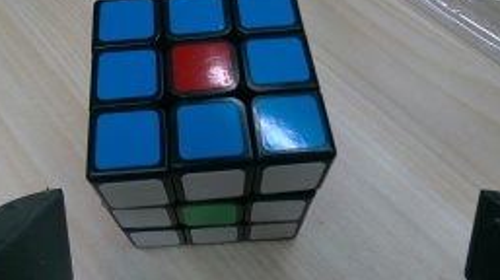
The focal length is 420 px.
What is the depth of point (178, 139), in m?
0.095
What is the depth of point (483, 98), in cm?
17.0
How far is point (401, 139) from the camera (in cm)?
16.2
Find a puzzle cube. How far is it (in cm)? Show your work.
Pixel: (203, 117)
Endpoints: (90, 125), (325, 109)
Apparent size = sqrt((325 - 90)^2 + (125 - 109)^2) = 236 px
Actual size: about 5.5 cm
Distance from the camera = focal length * actual size / apparent size = 420 * 5.5 / 236 = 9.8 cm
